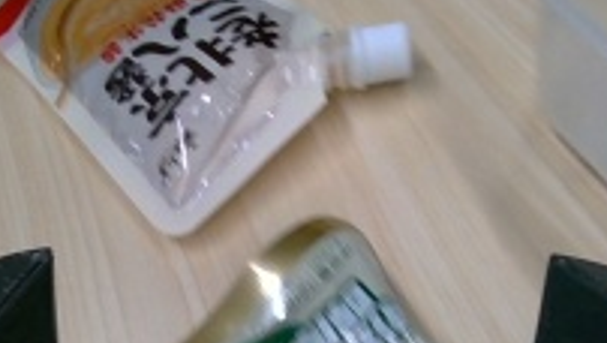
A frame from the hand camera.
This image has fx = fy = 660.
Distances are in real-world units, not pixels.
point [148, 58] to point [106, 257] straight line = 7 cm
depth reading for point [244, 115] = 21 cm
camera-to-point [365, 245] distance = 18 cm
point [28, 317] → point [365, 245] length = 11 cm
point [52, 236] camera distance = 21 cm
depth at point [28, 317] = 8 cm
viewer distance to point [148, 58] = 22 cm
